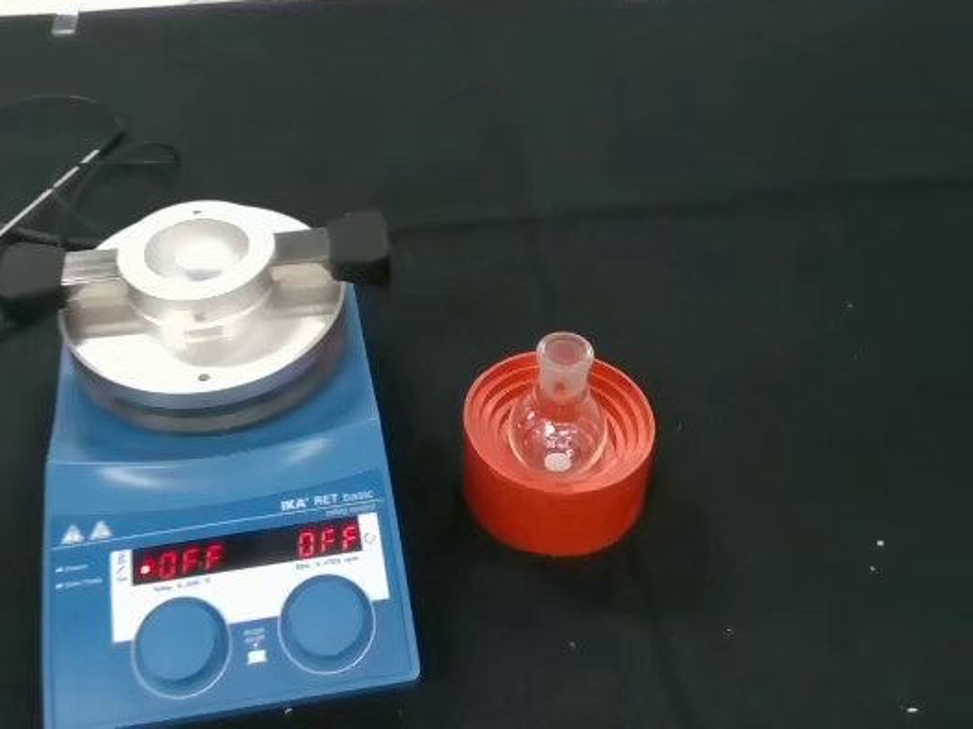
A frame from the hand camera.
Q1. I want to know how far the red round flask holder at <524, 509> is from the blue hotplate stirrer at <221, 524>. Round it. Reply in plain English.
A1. They're about 14 centimeters apart.

